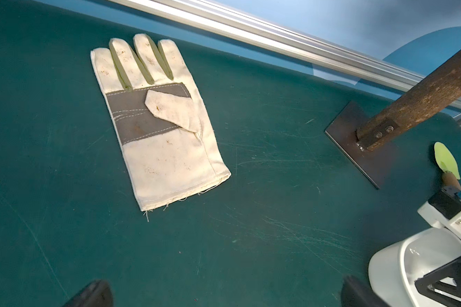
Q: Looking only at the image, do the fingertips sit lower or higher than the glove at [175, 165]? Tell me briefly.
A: The fingertips are lower in the image.
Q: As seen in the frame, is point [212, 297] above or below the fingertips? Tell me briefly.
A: Point [212, 297] appears below the fingertips in the frame.
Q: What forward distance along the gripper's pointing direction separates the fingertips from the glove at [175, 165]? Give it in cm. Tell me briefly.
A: Still 19.8 centimeters.
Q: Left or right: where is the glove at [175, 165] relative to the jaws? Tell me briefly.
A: left
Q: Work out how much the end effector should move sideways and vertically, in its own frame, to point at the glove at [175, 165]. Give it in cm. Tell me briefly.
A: It's 6.6 centimeters left and 7.0 centimeters down.
